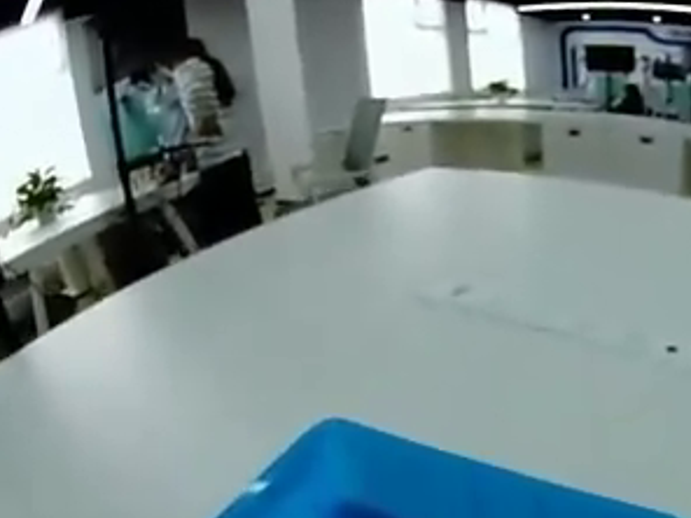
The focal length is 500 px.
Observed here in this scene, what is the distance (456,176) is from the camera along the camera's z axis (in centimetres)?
100.0

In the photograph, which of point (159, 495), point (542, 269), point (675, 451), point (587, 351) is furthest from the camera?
point (542, 269)

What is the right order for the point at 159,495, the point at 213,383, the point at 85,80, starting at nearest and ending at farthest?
the point at 159,495 → the point at 213,383 → the point at 85,80

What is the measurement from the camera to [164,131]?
1.64m

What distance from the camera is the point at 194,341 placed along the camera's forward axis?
458 mm

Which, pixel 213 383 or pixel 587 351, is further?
pixel 213 383

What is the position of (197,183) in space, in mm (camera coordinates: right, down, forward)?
(-650, -355, 2097)

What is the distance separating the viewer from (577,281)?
1.443 feet

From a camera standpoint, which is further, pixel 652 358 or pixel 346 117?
pixel 346 117

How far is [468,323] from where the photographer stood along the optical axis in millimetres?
393

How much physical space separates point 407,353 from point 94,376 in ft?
1.02

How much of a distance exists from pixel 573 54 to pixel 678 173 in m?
4.62

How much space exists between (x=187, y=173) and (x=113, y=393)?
1.85m

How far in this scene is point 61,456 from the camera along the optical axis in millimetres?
323

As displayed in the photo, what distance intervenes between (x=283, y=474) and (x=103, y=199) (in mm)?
2543

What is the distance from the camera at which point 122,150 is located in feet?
5.16

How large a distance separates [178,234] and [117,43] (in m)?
0.95

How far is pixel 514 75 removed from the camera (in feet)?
18.97

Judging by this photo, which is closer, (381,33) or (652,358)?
(652,358)

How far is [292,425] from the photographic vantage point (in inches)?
11.99

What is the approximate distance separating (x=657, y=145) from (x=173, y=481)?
237.6cm

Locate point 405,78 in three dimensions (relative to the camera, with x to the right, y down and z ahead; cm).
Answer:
(54.7, -198.9, 510.6)

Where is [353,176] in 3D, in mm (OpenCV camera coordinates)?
(27, -383, 2260)
